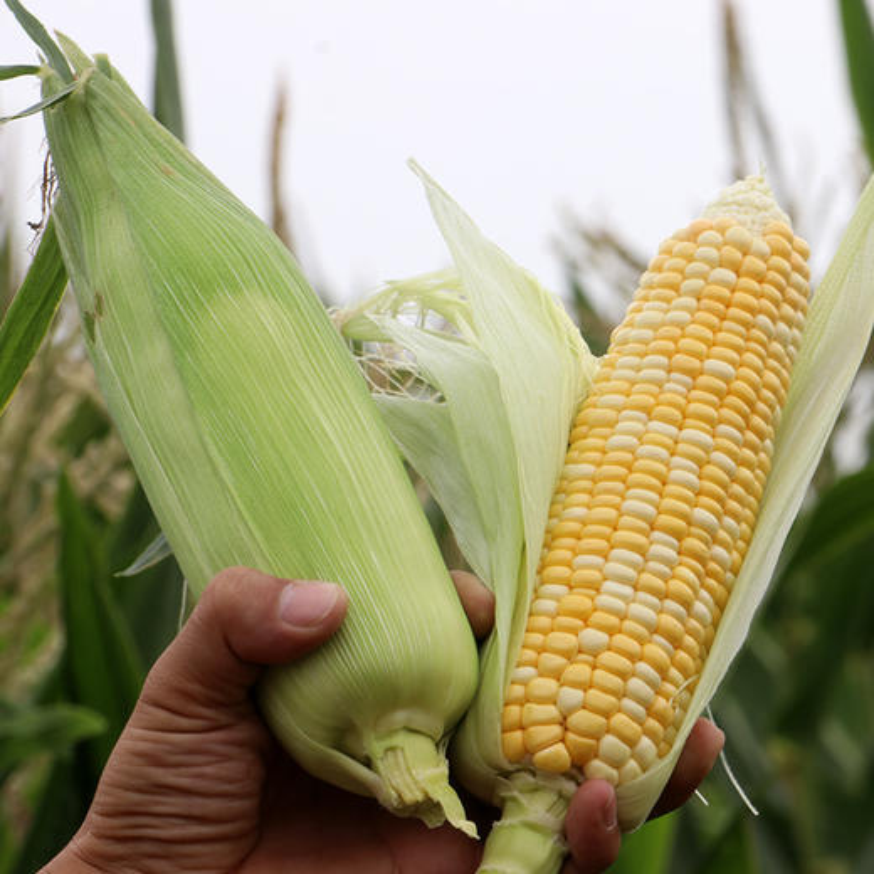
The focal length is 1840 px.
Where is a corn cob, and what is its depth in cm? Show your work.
Position in the image: (257, 441)
Opposite edges: (29, 31), (459, 824)
Apparent size = sqrt((459 - 29)^2 + (824 - 31)^2) = 902 px
True size: about 26.0 cm
Distance = focal length * true size / apparent size = 1840 * 26.0 / 902 = 53.0 cm
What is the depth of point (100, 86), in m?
0.547
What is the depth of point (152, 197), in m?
0.543
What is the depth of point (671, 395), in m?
0.572
